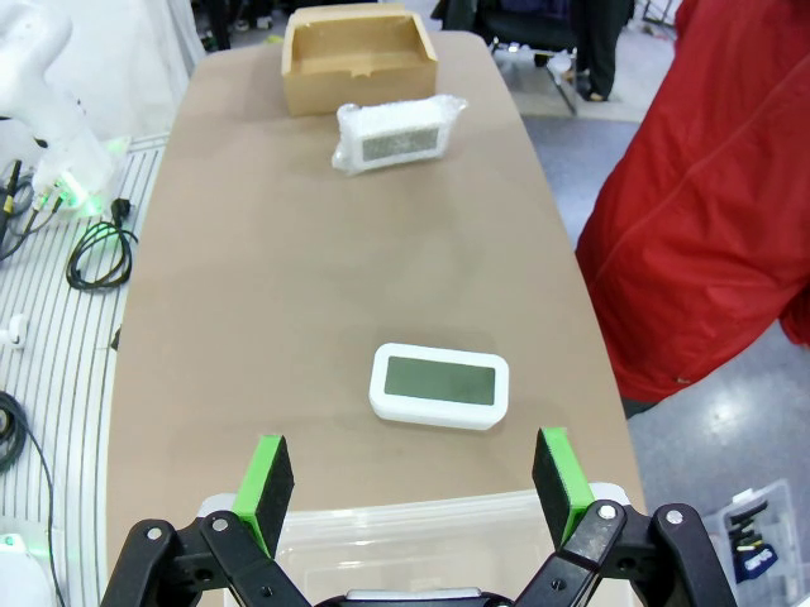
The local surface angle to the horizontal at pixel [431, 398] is 1 degree.
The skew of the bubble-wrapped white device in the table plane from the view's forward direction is 77 degrees.
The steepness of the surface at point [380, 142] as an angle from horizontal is 86 degrees.
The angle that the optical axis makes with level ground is 61 degrees.
